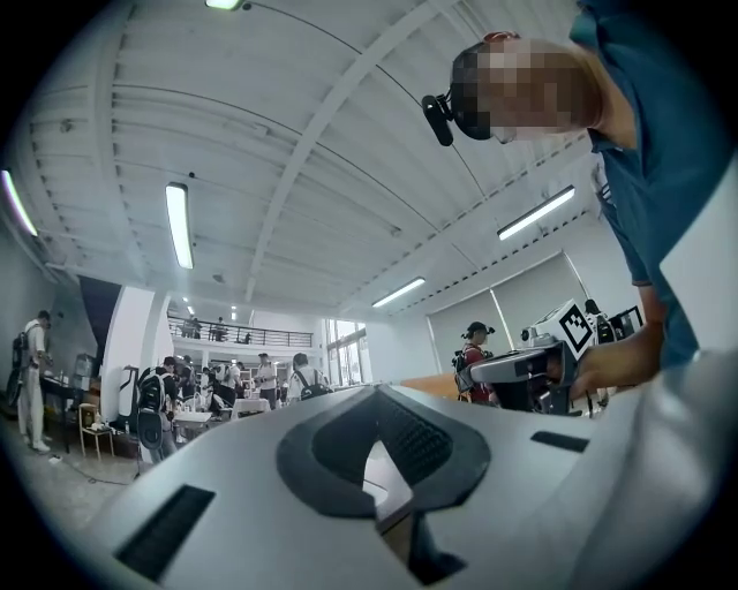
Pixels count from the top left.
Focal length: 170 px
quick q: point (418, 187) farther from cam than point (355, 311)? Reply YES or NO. NO.
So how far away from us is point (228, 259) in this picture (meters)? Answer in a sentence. I'd say 1.96 m.
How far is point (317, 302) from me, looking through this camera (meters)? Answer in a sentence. It's roughly 3.62 m from the lens.
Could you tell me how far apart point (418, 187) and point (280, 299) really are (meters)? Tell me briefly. Around 2.94 m, point to point.
